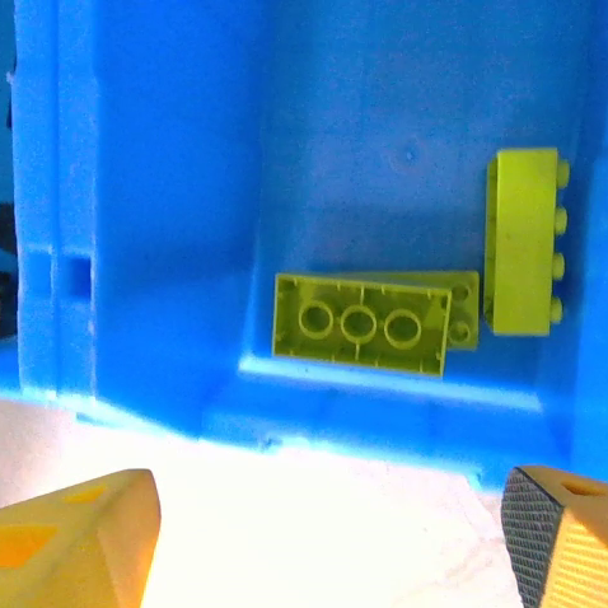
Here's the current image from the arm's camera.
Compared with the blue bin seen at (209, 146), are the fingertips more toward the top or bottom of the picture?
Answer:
Bottom.
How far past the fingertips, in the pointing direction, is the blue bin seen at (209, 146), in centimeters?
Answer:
Approximately 10.7 cm.
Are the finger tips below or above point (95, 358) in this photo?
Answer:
Below.
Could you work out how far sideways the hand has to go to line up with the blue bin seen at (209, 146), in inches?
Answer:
Left: 1.6 in.
